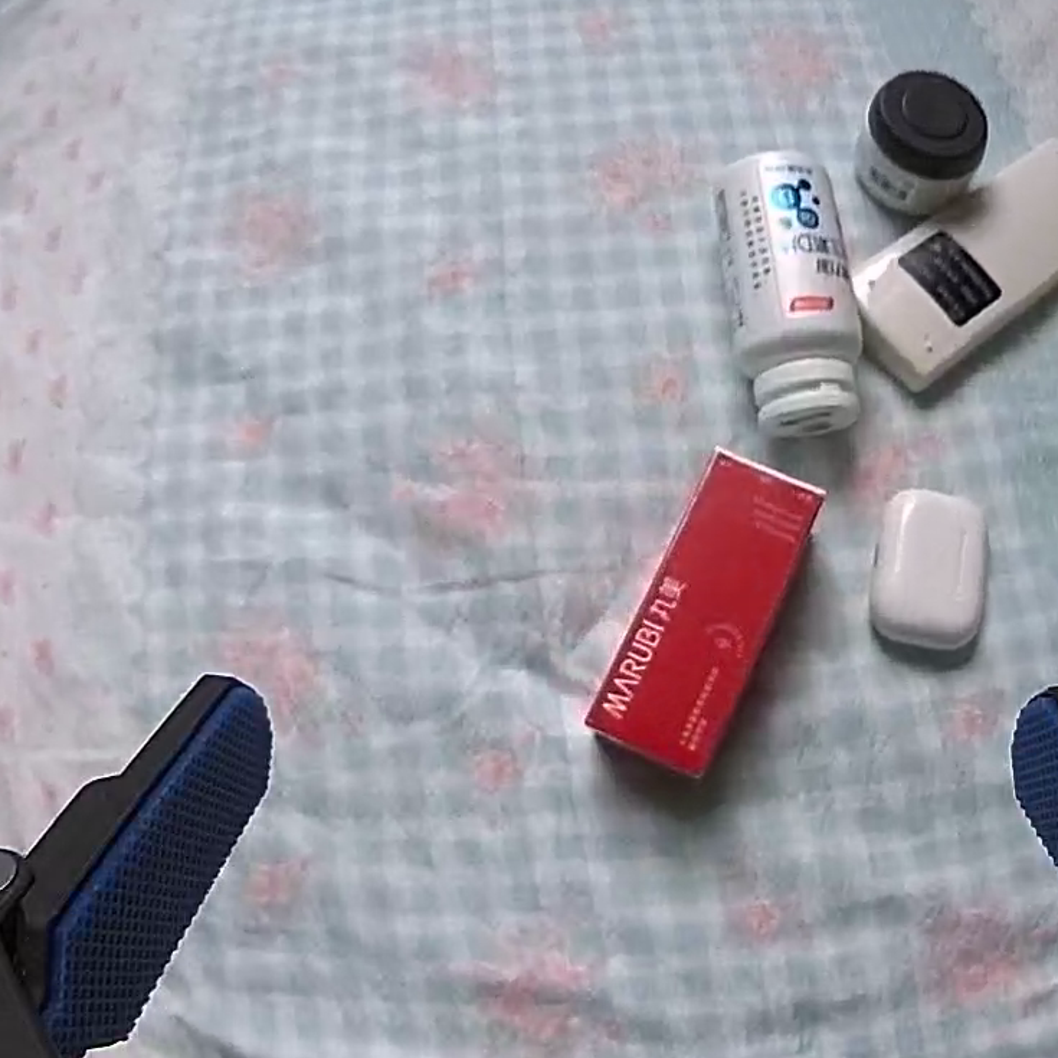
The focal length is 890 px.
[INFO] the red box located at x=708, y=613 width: 4.3 cm.
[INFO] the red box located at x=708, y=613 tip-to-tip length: 10.3 cm.
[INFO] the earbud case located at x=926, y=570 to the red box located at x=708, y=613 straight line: 8.6 cm.
